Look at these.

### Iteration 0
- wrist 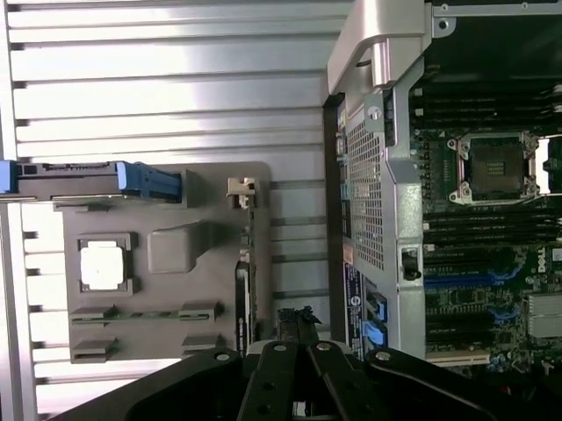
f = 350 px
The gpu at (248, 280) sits 29.5 centimetres from the camera.
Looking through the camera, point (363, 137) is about 26.9 centimetres away.

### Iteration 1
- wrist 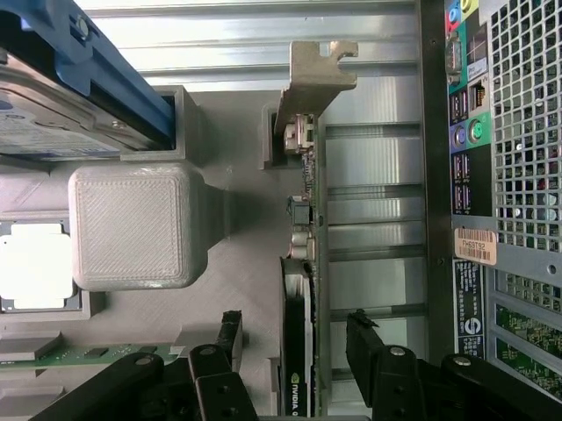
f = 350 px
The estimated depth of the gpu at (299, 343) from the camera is 14.3 centimetres.
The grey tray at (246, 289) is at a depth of 21.9 centimetres.
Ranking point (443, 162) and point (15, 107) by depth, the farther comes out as point (443, 162).

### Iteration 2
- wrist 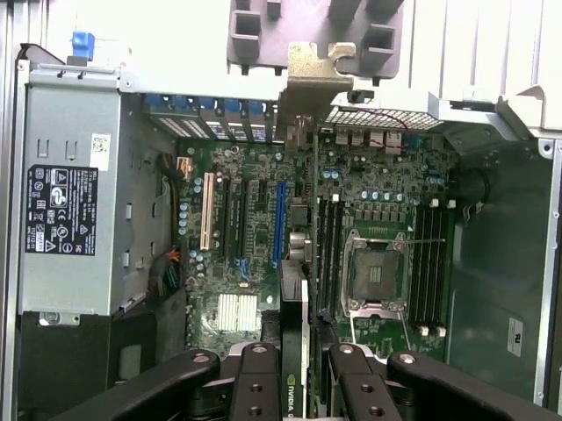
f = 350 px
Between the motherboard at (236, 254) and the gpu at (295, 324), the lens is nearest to the gpu.
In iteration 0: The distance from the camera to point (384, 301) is 23.1 centimetres.

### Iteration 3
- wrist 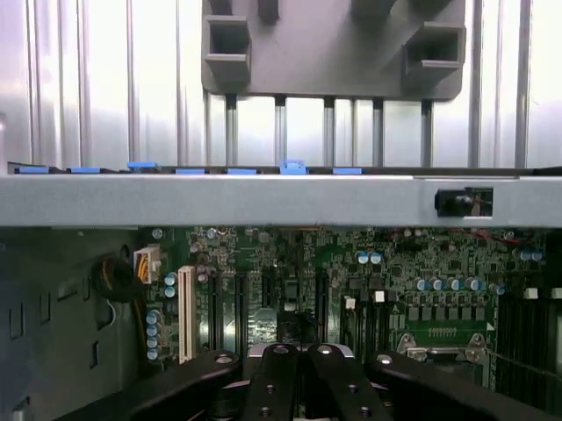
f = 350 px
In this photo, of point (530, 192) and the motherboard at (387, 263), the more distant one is the motherboard at (387, 263).
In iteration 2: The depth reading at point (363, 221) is 40.2 centimetres.
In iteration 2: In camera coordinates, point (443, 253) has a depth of 40.4 centimetres.
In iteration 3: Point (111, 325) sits 22.8 centimetres from the camera.
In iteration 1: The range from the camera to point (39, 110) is 10.6 centimetres.
